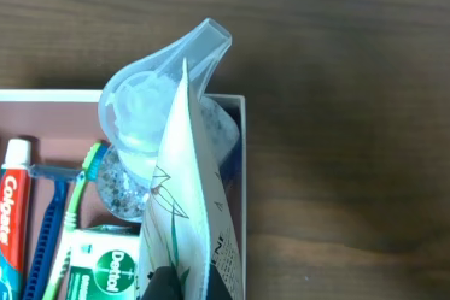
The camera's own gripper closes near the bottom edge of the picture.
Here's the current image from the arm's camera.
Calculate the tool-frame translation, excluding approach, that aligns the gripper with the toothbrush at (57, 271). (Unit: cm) Move 9.2 cm to the left and 12.0 cm down.
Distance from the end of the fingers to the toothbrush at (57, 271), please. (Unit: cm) That's about 20.9 cm.
